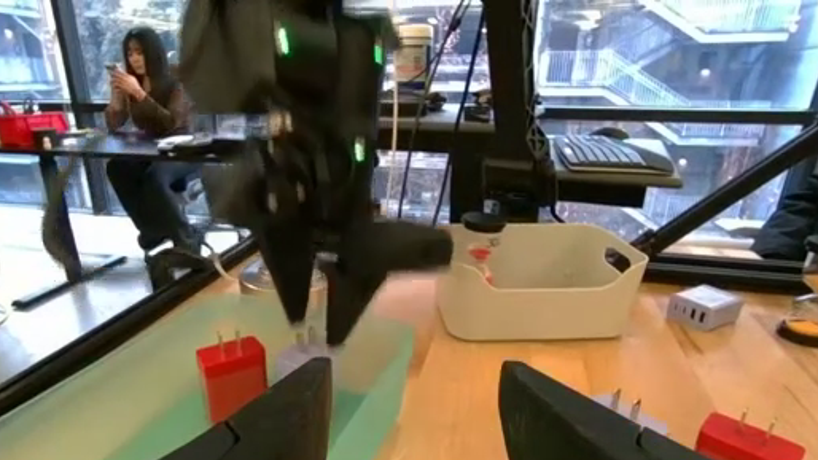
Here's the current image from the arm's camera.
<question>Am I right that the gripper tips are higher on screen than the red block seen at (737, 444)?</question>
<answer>yes</answer>
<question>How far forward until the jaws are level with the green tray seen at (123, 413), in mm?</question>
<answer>about 230 millimeters</answer>
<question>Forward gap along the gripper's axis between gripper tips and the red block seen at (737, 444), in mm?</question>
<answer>about 142 millimeters</answer>
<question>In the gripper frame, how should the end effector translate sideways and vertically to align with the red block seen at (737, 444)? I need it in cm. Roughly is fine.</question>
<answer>20 centimeters right and 12 centimeters down</answer>
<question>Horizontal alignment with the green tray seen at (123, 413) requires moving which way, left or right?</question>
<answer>left</answer>
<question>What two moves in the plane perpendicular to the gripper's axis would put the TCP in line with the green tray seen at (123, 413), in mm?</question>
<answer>192 millimeters left and 160 millimeters down</answer>
